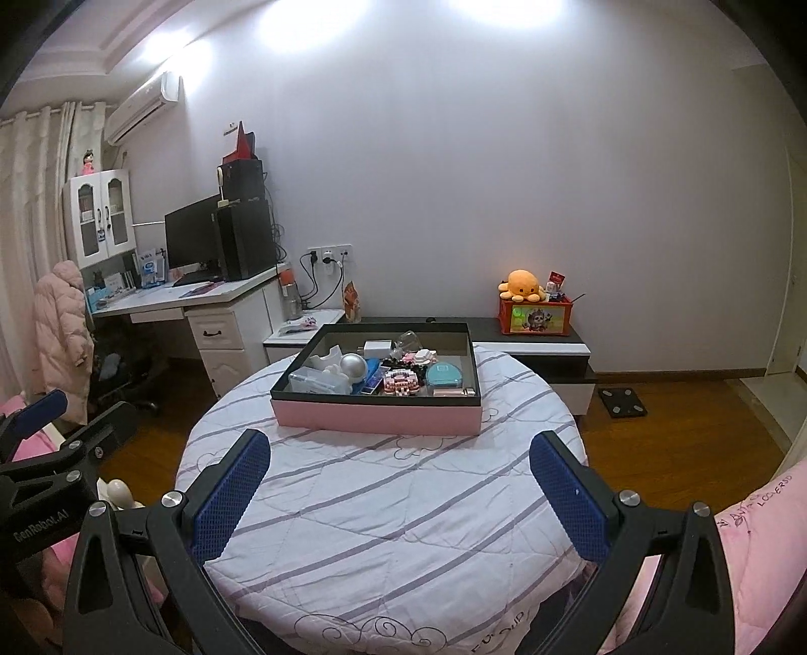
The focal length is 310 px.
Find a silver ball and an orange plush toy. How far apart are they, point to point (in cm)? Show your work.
Silver ball: pixel (354, 367), depth ≈ 45.7 cm
Orange plush toy: pixel (522, 285), depth ≈ 124.0 cm
Gap in the image plane ≈ 66.4 cm
Depth gap = 124.0 - 45.7 = 78.3 cm
Straight-line distance = √(gap in the image plane² + depth gap²) = √(66.4² + 78.3²) = 102.7 cm
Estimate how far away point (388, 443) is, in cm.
37.8
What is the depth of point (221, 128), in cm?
127.5
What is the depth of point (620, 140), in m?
1.000
